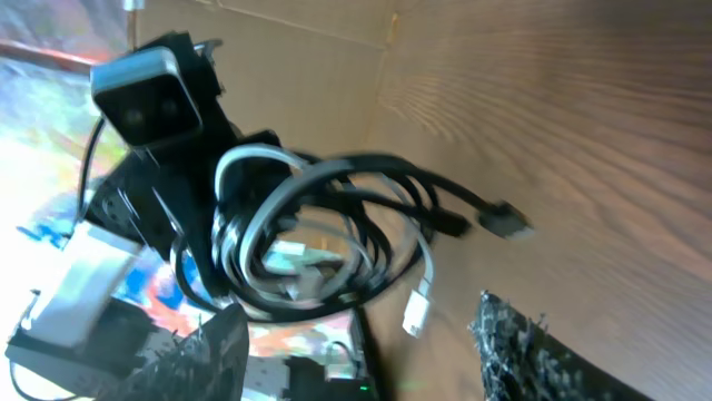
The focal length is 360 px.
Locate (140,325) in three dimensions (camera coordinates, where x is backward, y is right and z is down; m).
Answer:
(-0.428, -0.253, 0.152)

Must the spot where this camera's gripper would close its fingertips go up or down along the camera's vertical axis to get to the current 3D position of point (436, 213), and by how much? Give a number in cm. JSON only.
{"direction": "up", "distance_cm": 2.9}

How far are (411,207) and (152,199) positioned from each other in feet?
0.480

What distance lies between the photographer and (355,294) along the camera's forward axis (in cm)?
18.1

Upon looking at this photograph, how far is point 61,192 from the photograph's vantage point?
93.1 cm

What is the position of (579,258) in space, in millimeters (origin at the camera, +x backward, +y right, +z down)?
(-261, 165, 44)

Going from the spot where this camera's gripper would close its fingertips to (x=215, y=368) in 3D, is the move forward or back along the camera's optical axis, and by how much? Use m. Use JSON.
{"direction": "back", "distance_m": 0.020}

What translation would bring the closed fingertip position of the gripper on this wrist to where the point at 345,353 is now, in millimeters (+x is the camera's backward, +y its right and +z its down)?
(-569, -13, 250)

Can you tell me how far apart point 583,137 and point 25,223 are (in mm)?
1246

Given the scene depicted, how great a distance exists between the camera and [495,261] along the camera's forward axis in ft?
1.167

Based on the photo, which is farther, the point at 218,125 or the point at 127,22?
the point at 127,22

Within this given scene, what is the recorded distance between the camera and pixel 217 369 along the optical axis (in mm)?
76

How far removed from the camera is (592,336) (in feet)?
0.789

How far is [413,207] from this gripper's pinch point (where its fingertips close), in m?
0.070

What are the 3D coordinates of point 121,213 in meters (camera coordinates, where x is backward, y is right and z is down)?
(-0.282, -0.181, 0.011)

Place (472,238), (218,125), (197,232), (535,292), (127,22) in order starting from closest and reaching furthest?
(197,232) < (218,125) < (535,292) < (472,238) < (127,22)

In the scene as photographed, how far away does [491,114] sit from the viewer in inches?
15.96

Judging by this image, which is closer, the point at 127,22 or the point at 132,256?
the point at 132,256

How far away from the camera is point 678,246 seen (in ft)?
0.655

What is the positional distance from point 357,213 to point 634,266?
191 millimetres

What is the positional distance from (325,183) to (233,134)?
0.424ft

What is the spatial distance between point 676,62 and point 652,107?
0.027 m

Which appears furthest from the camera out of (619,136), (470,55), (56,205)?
(56,205)

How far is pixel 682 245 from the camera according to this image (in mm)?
198

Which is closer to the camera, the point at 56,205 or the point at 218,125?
the point at 218,125

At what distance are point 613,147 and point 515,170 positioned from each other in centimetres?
10.2

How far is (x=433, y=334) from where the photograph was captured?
0.450 m
